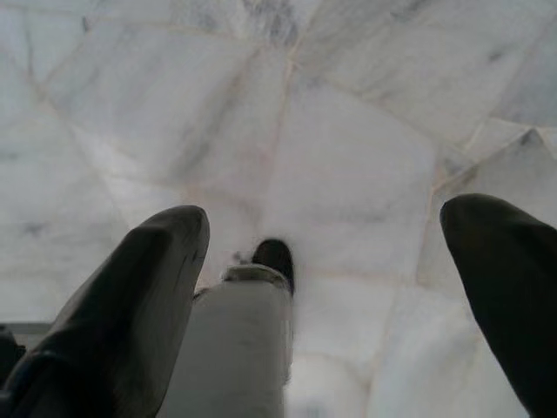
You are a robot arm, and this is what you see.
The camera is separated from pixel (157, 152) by 0.663 meters.
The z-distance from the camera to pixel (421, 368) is 0.620 meters.
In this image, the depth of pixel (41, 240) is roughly 0.687 meters.
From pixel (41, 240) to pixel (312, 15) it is 0.663 meters.
